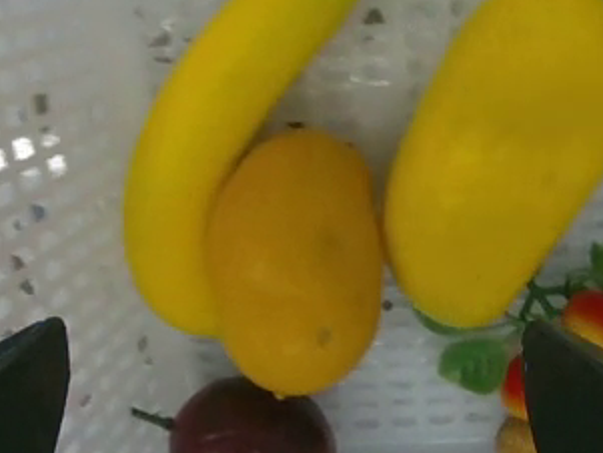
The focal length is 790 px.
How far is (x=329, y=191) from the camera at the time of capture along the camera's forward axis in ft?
0.831

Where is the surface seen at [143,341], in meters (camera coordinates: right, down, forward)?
(-0.063, 0.046, 0.312)

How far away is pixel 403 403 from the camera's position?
33.7 cm

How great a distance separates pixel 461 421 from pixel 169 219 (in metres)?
0.159

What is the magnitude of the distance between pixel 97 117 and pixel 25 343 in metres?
0.167

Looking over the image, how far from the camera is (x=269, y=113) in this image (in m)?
0.266

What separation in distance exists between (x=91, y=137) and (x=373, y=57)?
10.4cm

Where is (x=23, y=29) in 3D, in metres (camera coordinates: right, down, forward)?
(-0.086, -0.061, 0.243)

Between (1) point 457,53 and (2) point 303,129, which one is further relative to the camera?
(2) point 303,129

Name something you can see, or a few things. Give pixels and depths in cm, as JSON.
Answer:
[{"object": "fake fruits", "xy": [505, 151], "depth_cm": 23.2}]

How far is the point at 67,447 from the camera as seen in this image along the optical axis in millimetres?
265

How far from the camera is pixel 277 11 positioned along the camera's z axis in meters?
0.249

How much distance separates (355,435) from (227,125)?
159 mm

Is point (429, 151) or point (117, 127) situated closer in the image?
point (429, 151)

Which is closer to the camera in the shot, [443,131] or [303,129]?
[443,131]

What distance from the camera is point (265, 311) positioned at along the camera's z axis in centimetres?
25.3

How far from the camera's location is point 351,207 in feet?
0.833

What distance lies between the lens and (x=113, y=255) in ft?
0.958
